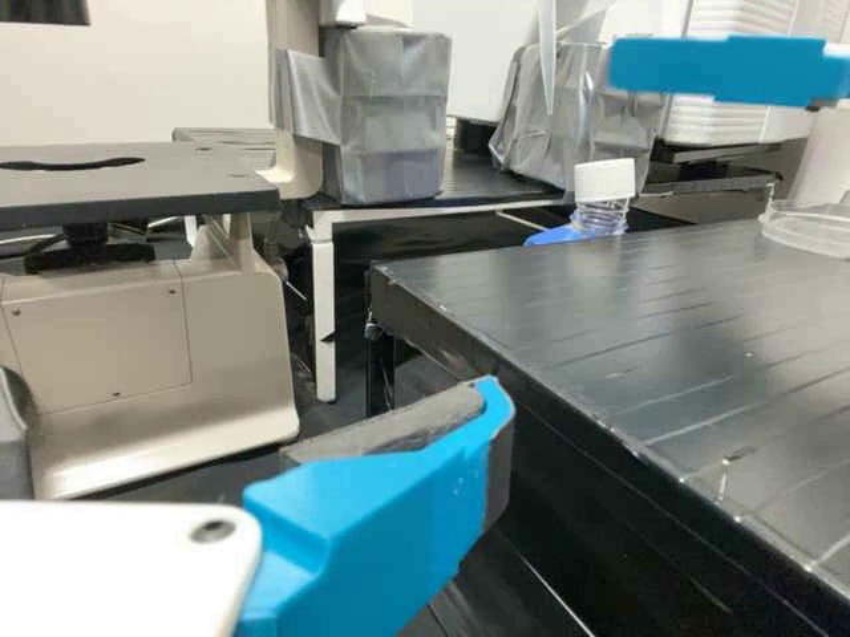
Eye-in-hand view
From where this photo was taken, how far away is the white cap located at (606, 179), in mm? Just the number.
381
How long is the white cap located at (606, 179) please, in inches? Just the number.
1.5
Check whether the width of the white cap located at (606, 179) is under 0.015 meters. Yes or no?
No
